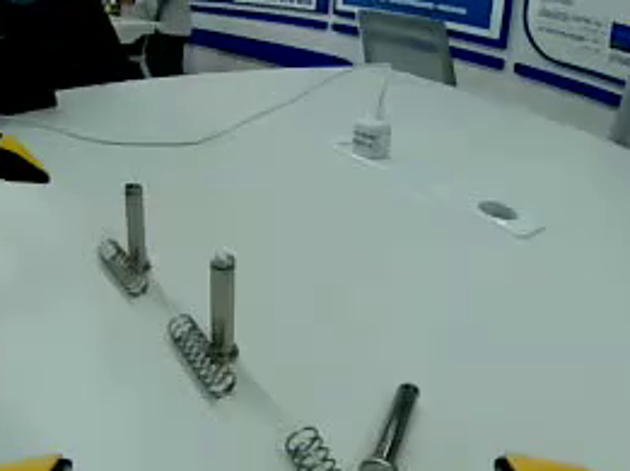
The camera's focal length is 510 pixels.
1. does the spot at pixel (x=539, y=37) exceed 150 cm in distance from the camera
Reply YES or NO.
YES
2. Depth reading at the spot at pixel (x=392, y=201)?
45.9 cm
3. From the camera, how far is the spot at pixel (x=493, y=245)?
40.4 cm
